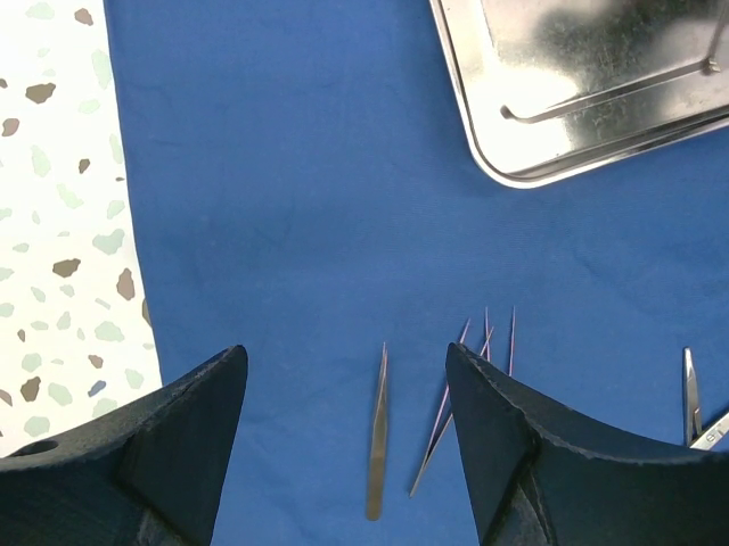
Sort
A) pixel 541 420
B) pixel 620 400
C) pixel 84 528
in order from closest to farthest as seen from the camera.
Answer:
pixel 84 528
pixel 541 420
pixel 620 400

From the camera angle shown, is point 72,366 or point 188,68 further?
point 72,366

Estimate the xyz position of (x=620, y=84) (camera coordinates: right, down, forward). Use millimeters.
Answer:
(141, -109, 250)

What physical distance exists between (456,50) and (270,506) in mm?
318

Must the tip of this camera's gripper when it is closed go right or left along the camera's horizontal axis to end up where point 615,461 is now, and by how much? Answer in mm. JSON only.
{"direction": "right", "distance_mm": 36}

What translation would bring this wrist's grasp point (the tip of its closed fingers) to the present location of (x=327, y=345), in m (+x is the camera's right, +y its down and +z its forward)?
(-0.020, 0.019, 0.136)

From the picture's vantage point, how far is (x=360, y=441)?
29.7cm

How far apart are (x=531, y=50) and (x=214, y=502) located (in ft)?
0.866

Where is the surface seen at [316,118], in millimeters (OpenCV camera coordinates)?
(-33, -92, 259)

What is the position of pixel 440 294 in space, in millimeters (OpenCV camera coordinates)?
(43, 11, 277)

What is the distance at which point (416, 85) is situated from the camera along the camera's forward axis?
25.4cm

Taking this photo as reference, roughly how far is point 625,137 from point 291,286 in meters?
0.218

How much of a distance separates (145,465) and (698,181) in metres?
0.310

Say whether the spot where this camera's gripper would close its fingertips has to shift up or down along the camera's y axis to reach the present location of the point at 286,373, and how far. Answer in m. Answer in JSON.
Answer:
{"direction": "down", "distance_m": 0.039}

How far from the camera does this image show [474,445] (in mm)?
114

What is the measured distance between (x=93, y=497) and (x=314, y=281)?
215 millimetres

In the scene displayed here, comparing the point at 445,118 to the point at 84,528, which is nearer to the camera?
the point at 84,528

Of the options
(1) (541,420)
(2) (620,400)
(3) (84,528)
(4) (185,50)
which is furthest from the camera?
(2) (620,400)

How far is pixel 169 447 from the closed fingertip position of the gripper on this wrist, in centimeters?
6.9

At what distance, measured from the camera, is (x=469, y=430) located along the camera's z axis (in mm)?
118

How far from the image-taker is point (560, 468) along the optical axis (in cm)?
6.5

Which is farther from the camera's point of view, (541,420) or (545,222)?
(545,222)

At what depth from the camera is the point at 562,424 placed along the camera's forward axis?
0.080 meters

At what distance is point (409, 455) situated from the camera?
0.977 ft

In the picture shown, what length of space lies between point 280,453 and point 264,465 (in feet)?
0.049

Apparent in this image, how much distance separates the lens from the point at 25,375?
30.0 cm

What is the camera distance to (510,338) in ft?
0.922
